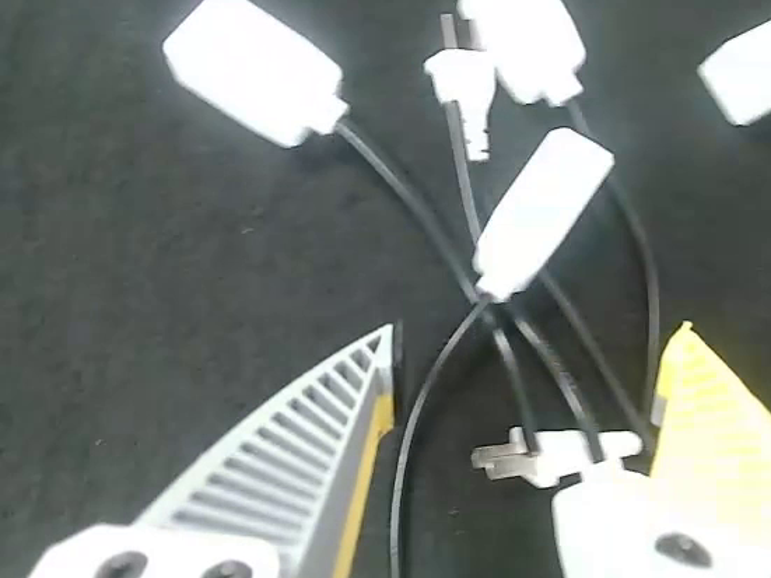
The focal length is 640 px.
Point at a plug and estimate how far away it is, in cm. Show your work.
Position in the image: (234, 55)
Endpoints: (229, 115), (287, 27)
Size in pixels = sqrt((287 - 229)^2 + (115 - 27)^2) = 105 px
True size: about 3.4 cm
Depth = focal length * true size / size in pixels = 640 * 3.4 / 105 = 20.7 cm
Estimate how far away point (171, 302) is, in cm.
19.8
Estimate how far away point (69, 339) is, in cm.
19.0
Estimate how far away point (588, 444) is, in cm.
19.9
